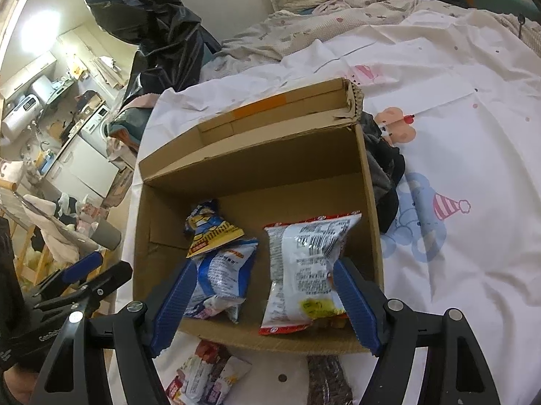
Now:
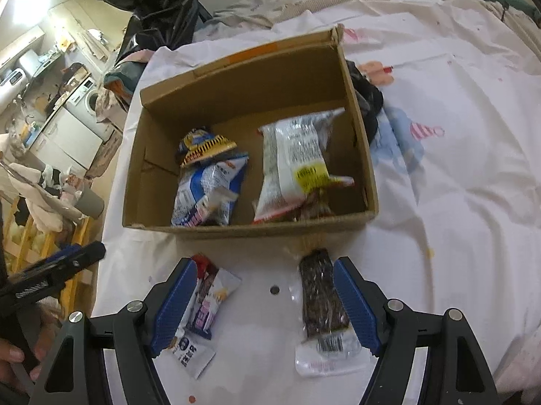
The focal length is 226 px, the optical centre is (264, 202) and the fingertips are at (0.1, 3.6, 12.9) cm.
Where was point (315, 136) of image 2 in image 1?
[323, 266]
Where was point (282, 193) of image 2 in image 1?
[287, 315]
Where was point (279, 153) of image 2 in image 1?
[285, 275]
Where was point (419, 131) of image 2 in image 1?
[443, 207]
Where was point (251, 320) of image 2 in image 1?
[259, 402]
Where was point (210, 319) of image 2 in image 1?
[222, 397]
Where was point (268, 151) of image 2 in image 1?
[274, 263]
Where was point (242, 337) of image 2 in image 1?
out of view
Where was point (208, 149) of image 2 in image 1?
[213, 238]
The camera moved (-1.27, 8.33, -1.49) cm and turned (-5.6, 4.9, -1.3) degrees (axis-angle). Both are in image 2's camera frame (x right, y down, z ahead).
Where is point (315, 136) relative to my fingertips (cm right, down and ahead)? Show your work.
Match in image 1: (323, 266)
Lens distortion: small
Corrected for the turn = (323, 266) rotated by (5.6, -4.9, 1.3) degrees = (301, 243)
Shift in y = 243 - 136 = 107 px
Pixels from centre = 243 - 202 = 41 px
Depth = (focal length * move down - pixels from centre * move ahead) / shift = (226 * 8.33 - 41 * (-1.49)) / 107 = (1882.58 - (-61.09)) / 107 = 1943.67 / 107 = 18.2 cm
Right of the camera: about 4.2 cm
Down from the camera: about -5.5 cm
Offset = (right, down, depth) - fingertips = (4.2, -5.5, 18.2) - (0.1, 3.6, 12.9) = (4.1, -9.1, 5.3) cm
Would closing now pinch that exact spot? no
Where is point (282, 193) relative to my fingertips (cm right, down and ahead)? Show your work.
Match in image 1: (287, 315)
Lens distortion: too large to triangulate
Depth: about 19.1 cm
Right of the camera = (x - centre x) * depth / focal length = (282 - 264) * 19.1 / 226 = 1.5 cm
Down from the camera = (y - centre y) * depth / focal length = (193 - 202) * 19.1 / 226 = -0.8 cm
Offset = (right, down, depth) - fingertips = (1.5, -0.8, 19.1) - (0.1, 3.6, 12.9) = (1.4, -4.4, 6.2) cm
Would closing now pinch that exact spot? no
